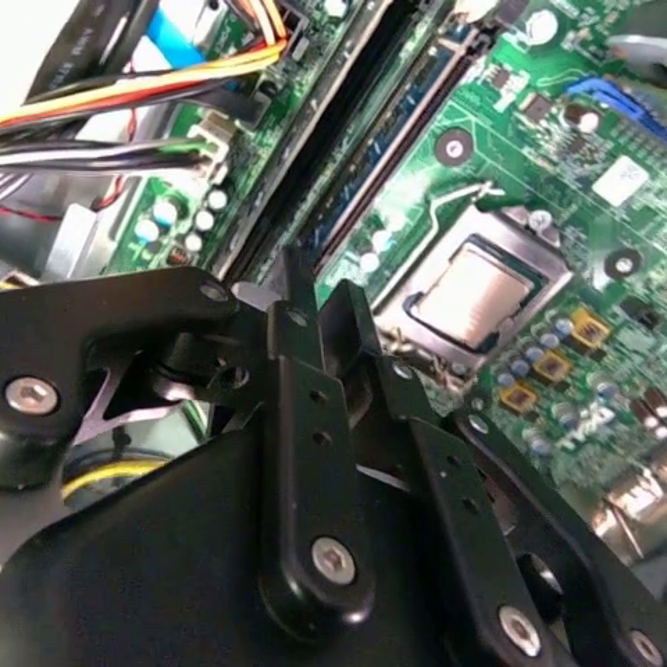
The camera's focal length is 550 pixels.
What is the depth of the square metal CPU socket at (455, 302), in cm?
19.1
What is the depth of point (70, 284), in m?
0.10
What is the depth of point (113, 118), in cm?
18.0
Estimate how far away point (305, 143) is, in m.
0.17
